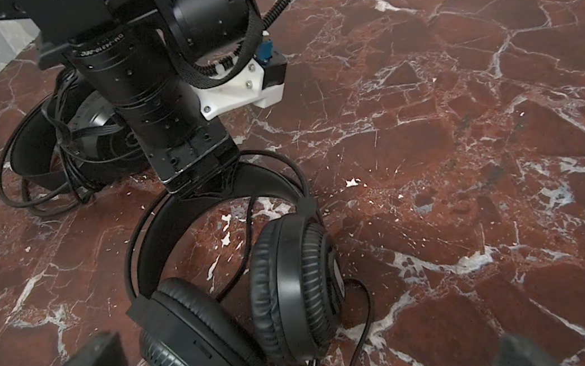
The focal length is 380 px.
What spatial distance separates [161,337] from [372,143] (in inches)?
10.67

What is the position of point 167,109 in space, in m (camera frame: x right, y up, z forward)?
(-0.095, 0.054, 0.289)

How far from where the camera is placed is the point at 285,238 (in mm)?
268

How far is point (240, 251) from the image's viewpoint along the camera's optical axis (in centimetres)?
39.6

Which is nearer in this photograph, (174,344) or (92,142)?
(174,344)

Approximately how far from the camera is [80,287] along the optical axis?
16.58 inches

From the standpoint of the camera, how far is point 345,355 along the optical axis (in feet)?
1.068

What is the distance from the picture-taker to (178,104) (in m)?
0.294

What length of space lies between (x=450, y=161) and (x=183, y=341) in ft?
0.950

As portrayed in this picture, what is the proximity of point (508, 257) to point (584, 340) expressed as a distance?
2.77 inches

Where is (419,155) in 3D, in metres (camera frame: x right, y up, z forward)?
(0.136, 0.029, 0.401)

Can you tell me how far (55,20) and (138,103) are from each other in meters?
0.074

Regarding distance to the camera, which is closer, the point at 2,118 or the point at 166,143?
the point at 166,143

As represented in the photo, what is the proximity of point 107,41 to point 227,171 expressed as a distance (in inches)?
5.97

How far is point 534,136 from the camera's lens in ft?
1.243

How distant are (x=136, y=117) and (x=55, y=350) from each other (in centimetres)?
24.7

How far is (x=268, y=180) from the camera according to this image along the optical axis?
383 millimetres

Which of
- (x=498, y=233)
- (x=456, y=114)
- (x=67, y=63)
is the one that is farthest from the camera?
(x=456, y=114)

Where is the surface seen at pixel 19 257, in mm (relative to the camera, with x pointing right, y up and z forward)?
(-316, -77, 464)

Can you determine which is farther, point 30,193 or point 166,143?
point 30,193

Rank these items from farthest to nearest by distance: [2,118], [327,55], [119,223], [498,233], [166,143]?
1. [2,118]
2. [327,55]
3. [119,223]
4. [498,233]
5. [166,143]

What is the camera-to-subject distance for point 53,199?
1.642 ft

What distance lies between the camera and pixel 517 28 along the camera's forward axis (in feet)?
1.501
